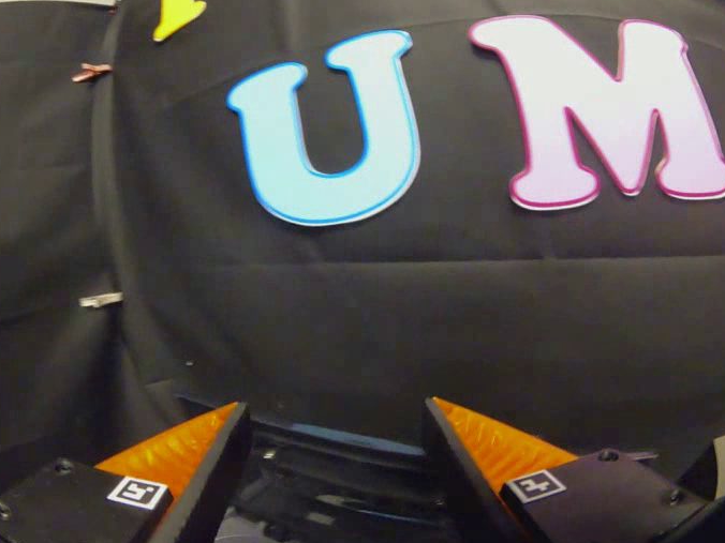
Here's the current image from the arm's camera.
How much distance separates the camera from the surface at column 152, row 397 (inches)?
31.1

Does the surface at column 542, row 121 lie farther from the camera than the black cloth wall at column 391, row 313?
no

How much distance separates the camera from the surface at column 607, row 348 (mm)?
402

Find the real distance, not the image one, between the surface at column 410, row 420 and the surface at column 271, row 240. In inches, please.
16.6

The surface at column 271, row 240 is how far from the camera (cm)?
57.8

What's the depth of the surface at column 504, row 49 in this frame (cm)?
36.2

